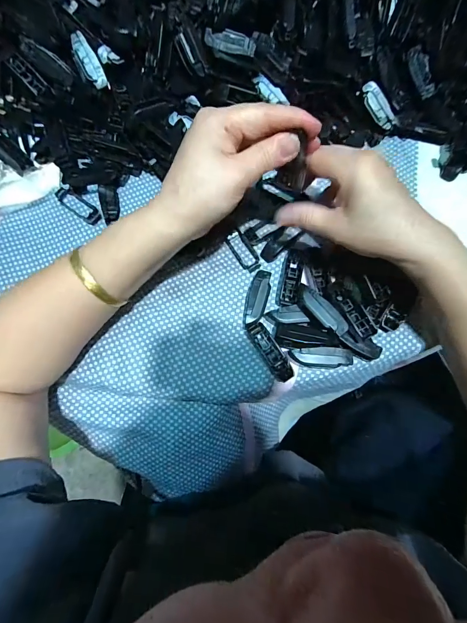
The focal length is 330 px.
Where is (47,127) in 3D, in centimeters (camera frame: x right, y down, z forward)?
(-18.9, -18.7, 33.6)

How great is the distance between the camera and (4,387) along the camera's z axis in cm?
25.9

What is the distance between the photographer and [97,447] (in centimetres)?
34.6

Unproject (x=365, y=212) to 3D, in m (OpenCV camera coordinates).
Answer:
(0.092, -0.069, 0.231)

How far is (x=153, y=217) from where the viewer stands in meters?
0.22

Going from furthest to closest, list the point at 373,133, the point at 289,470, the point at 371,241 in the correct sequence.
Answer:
1. the point at 289,470
2. the point at 373,133
3. the point at 371,241

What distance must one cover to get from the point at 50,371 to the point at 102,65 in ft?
0.95

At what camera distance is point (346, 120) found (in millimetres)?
349

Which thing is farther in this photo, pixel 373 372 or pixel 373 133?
pixel 373 133

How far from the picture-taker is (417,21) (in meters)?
0.32

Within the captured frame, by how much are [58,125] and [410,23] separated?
35.8 cm

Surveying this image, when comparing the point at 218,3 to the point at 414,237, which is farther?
the point at 218,3

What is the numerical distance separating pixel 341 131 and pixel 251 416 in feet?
1.08

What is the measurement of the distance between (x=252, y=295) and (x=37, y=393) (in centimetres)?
20.0

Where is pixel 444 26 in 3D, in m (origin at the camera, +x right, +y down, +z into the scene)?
(0.198, -0.267, 0.310)

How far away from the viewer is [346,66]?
0.33 m

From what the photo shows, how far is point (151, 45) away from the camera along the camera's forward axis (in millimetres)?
317

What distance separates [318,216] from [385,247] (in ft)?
0.18

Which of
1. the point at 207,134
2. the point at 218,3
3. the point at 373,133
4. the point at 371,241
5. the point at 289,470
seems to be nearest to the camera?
the point at 207,134

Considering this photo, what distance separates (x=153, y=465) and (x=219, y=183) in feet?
1.01

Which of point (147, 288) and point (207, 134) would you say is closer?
point (207, 134)

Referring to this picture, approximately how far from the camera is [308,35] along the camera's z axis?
0.32 meters

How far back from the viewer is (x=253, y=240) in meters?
0.33
